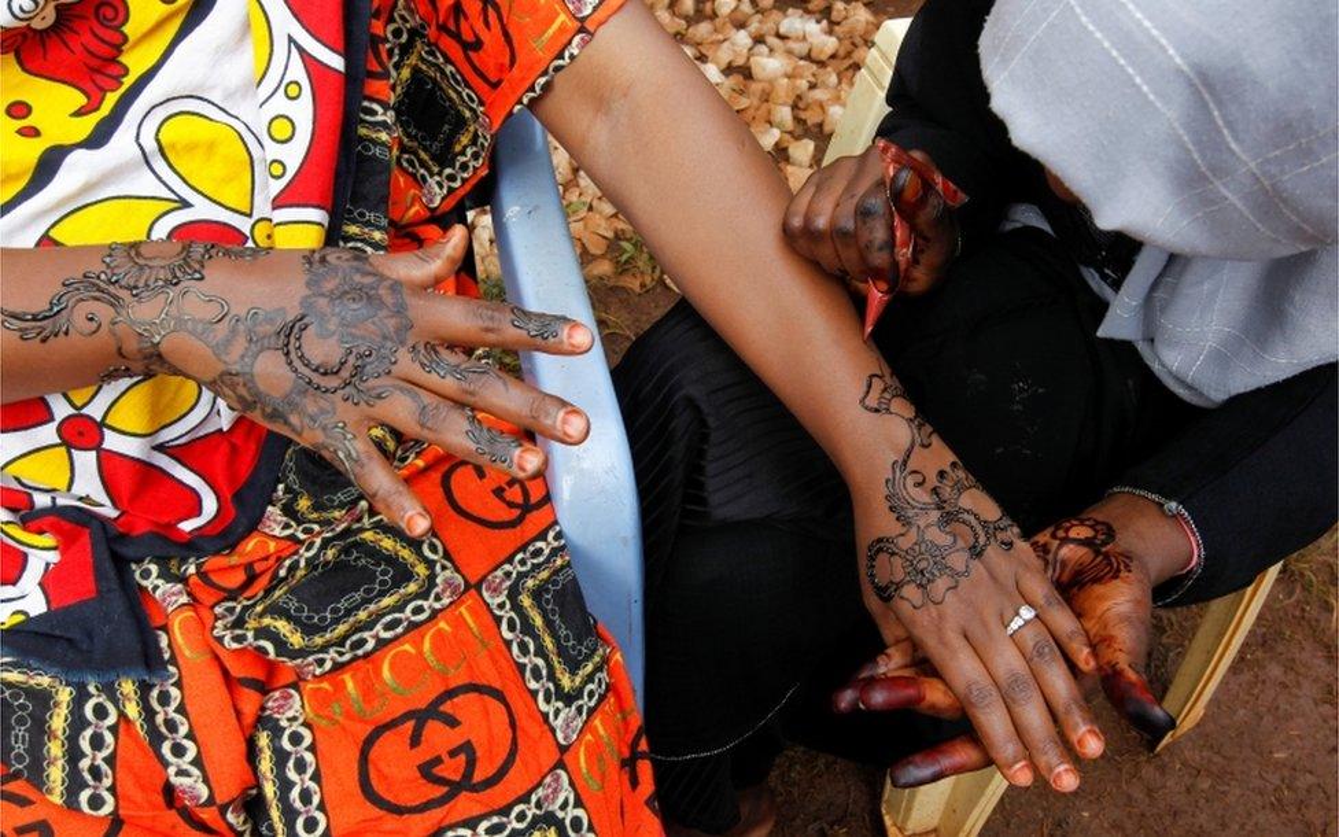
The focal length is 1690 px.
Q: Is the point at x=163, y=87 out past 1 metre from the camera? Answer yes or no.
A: No
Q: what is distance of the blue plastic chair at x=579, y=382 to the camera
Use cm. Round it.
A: Roughly 77 centimetres
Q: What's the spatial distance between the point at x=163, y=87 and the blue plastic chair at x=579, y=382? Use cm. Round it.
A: Roughly 22 centimetres
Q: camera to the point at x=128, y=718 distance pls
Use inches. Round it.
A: Roughly 27 inches
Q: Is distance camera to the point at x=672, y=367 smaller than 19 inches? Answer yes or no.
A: No
